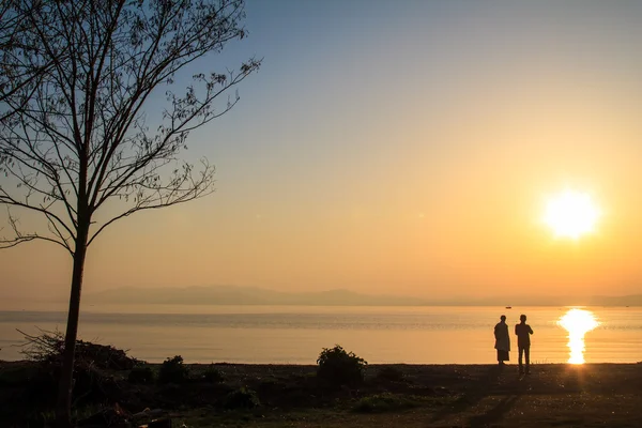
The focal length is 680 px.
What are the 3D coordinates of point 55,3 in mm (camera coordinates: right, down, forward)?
(-5622, -4446, 14414)

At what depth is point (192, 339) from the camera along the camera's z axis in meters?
68.2

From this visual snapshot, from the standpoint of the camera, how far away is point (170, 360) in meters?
21.3

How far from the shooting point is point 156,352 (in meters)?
49.4

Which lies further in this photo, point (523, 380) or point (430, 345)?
point (430, 345)

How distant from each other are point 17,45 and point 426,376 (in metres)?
17.8

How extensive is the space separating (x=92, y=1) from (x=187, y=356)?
1354 inches

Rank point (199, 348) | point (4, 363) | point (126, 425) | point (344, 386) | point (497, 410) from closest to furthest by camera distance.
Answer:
point (126, 425), point (497, 410), point (344, 386), point (4, 363), point (199, 348)

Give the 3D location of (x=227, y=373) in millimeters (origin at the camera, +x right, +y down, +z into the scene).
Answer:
(-3230, 5518, 23516)

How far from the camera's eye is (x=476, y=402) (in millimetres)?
18875

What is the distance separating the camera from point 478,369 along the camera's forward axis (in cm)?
2702

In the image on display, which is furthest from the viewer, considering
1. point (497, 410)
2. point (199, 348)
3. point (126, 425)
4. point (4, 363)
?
point (199, 348)

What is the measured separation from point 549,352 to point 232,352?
2479cm

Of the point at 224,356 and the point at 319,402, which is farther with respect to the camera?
the point at 224,356

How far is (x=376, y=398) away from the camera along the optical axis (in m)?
19.0

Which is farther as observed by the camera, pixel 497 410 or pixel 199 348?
pixel 199 348

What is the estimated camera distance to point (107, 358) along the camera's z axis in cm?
2275

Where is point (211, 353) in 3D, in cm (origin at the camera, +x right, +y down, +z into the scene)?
(-798, 1016, 4962)

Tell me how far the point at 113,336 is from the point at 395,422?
6253 cm

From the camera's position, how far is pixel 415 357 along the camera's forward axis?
47.8 metres

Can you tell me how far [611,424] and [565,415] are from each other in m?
1.38

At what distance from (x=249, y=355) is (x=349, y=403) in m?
30.0

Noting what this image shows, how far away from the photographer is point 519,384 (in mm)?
22547
